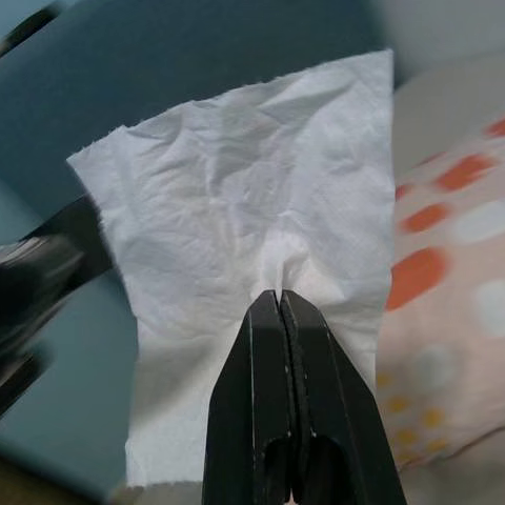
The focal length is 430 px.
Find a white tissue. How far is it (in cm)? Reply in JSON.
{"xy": [256, 188], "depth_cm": 12.0}
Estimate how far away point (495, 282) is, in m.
0.334
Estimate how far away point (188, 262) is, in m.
0.124
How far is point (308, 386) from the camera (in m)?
0.072
